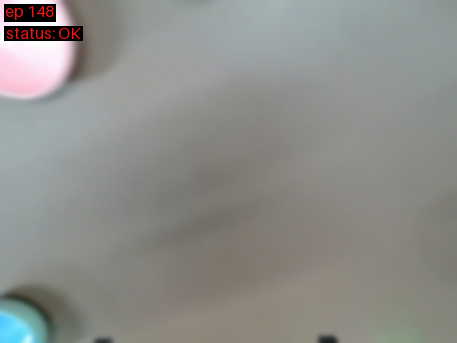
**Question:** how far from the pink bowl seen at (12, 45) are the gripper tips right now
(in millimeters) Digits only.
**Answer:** 429

